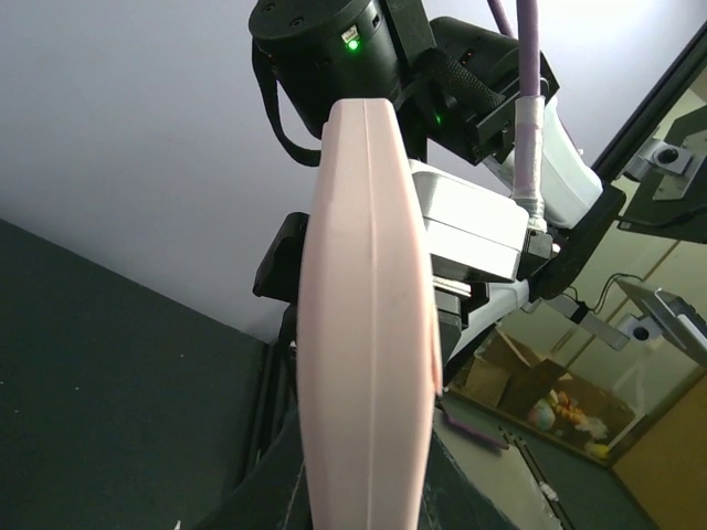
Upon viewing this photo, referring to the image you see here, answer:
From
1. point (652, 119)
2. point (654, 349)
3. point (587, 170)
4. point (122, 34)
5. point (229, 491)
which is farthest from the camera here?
point (654, 349)

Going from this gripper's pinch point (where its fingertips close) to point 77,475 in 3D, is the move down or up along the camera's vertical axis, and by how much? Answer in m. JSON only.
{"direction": "down", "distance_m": 0.141}

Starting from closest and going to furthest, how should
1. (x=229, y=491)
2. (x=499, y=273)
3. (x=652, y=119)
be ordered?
1. (x=499, y=273)
2. (x=229, y=491)
3. (x=652, y=119)

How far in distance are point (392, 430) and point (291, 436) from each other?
0.090 ft

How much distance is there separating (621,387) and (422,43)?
10.730 ft

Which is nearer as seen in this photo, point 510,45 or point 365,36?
point 365,36

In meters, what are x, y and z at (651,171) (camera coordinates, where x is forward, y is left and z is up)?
(0.680, -0.470, 0.152)

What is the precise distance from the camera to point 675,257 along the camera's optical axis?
7.259 ft

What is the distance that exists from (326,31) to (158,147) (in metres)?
0.544

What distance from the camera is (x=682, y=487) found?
2.493 m

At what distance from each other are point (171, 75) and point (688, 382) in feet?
11.077

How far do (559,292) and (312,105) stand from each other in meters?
0.351

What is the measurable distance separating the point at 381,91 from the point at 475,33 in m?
0.087

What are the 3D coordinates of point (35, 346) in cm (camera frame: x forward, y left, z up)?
(44.2, 32.7, -8.1)

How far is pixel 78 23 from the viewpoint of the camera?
565 mm

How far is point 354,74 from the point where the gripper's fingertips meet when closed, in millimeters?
148

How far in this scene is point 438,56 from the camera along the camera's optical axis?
21.3cm

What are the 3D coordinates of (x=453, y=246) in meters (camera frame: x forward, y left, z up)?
(0.126, -0.029, 0.006)

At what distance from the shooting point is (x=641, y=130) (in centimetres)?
63.9

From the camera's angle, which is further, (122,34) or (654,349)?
(654,349)

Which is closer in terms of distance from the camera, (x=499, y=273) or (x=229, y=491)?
(x=499, y=273)

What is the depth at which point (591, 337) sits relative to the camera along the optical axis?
2667mm

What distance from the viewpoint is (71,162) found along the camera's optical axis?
63.0cm

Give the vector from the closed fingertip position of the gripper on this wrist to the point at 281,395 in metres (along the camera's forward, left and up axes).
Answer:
(0.492, 0.100, -0.140)

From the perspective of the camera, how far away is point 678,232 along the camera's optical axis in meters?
0.564

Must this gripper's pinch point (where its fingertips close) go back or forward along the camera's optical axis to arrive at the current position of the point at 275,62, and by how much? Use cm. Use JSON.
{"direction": "forward", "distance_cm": 9.1}

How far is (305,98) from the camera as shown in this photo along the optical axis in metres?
0.196
